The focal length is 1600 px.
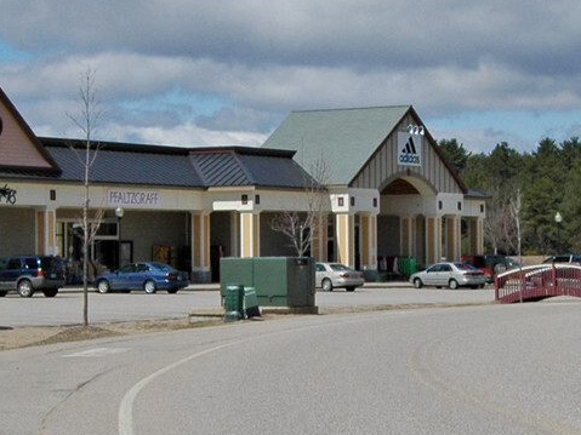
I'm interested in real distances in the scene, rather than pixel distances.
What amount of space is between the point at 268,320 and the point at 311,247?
116 ft

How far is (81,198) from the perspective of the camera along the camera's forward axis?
70.7 metres

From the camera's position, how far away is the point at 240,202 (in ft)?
249

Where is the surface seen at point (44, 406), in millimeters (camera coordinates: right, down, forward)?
(-2860, 2201, 18812)

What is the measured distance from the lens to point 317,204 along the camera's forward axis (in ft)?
257

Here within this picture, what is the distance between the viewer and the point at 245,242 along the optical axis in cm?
7622

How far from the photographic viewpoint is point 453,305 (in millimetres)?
51991

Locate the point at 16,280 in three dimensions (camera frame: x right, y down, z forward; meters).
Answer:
(-9.82, 2.26, 57.94)

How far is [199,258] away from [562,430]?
6379 cm

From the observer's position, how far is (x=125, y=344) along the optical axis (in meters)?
31.8

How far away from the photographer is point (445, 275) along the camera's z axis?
73.8 m

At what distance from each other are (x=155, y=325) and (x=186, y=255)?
39.0 metres

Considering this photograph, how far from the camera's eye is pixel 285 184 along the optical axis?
257 feet

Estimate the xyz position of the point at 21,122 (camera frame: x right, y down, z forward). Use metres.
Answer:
(-11.57, -4.08, 69.41)

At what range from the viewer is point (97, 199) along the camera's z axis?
70661 mm
